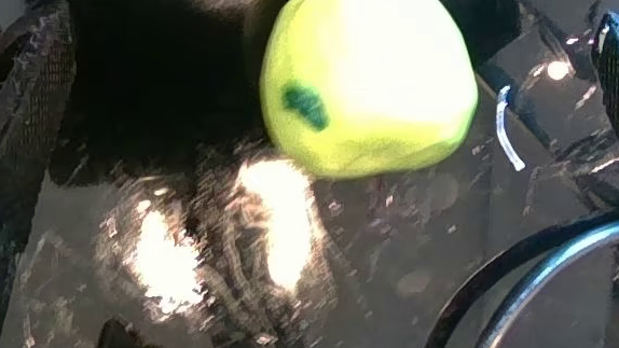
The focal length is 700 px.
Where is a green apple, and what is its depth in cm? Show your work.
Position in the image: (368, 74)
Opposite edges: (258, 88), (470, 57)
Apparent size = sqrt((470 - 258)**2 + (88 - 57)**2) = 214 px
Real size ~ 3.3 cm
Depth = focal length * real size / apparent size = 700 * 3.3 / 214 = 10.8 cm
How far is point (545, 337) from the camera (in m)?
0.16
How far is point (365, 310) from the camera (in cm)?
15.1
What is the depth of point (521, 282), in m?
0.15
